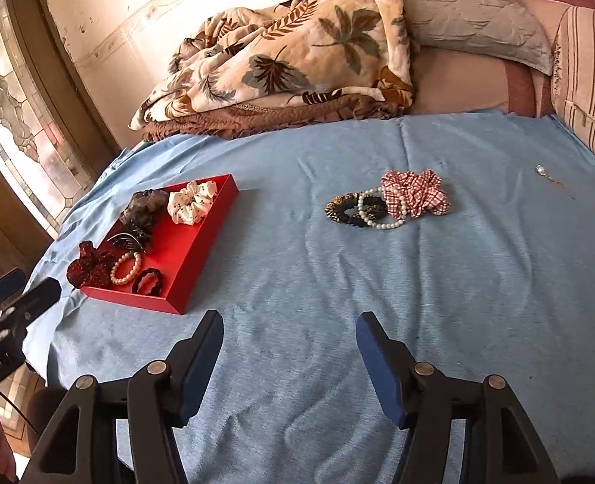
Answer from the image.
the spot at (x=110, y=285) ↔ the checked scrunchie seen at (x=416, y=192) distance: 45.6 centimeters.
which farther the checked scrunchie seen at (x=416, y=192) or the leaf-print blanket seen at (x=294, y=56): The leaf-print blanket.
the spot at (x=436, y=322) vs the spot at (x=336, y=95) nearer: The spot at (x=436, y=322).
